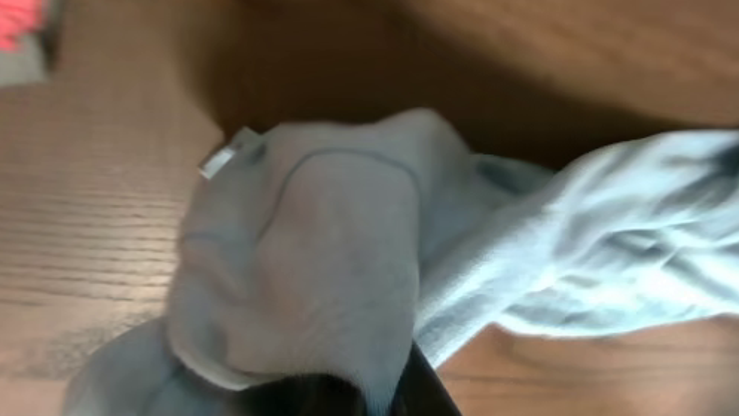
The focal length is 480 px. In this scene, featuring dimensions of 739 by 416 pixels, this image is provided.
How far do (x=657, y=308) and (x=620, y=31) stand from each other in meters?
0.234

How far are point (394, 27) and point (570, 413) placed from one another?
357 millimetres

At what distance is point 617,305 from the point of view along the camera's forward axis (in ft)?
1.301

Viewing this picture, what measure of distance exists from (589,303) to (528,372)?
7.5 cm

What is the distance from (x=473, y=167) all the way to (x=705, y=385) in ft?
1.168

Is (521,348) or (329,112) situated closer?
(329,112)

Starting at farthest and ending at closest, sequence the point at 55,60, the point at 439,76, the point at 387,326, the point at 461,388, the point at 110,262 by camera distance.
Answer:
1. the point at 461,388
2. the point at 439,76
3. the point at 110,262
4. the point at 55,60
5. the point at 387,326

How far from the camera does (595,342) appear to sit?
415 millimetres

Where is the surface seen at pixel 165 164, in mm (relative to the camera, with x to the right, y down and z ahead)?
(-118, -26, 282)

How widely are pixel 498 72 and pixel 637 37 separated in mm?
123

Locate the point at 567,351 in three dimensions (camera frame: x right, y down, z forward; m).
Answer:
(0.167, 0.120, 0.407)

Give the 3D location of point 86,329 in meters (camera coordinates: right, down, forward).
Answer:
(-0.168, 0.072, 0.292)

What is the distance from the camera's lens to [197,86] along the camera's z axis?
277 millimetres

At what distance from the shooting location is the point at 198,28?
10.63 inches

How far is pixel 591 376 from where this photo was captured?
422mm

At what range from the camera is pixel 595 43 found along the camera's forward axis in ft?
1.141

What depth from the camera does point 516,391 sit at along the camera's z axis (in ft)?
1.316

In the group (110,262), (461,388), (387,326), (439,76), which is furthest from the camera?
(461,388)

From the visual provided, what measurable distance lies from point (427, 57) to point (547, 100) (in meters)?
0.101

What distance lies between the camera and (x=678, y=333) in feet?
1.457

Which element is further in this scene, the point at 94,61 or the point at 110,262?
the point at 110,262

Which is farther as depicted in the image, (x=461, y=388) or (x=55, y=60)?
(x=461, y=388)

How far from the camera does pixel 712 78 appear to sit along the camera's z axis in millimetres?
388
